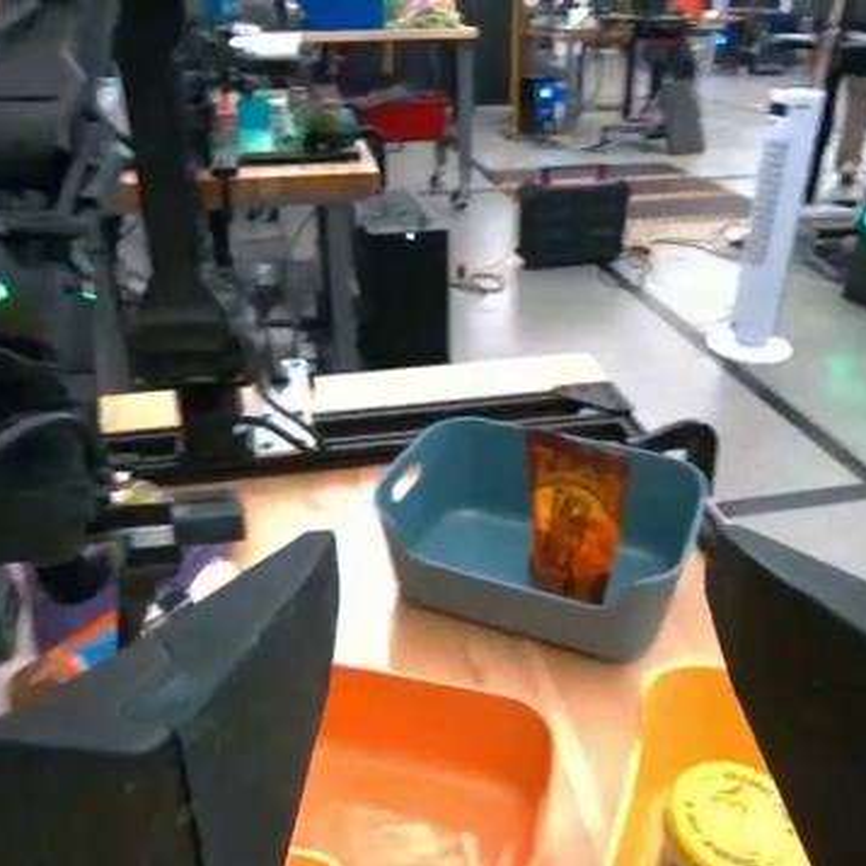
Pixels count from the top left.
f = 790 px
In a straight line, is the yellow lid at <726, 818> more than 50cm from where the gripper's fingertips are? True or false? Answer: False.
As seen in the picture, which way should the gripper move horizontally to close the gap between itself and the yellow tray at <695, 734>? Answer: right
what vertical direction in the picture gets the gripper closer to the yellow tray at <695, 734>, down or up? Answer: down
